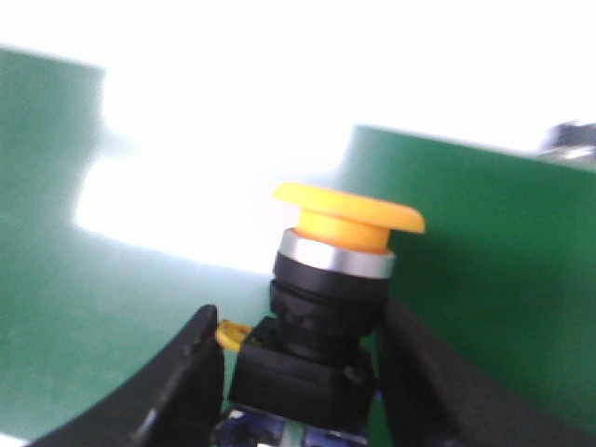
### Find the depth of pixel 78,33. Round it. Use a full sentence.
The estimated depth of pixel 78,33 from the camera is 21 cm.

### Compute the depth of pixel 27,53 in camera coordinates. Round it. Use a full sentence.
The depth at pixel 27,53 is 19 cm.

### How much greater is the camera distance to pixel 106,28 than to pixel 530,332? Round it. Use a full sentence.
Pixel 106,28 sits deeper in the scene than pixel 530,332, by 4 cm.

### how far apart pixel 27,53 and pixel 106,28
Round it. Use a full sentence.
Measured point to point, pixel 27,53 and pixel 106,28 are 4 cm apart.

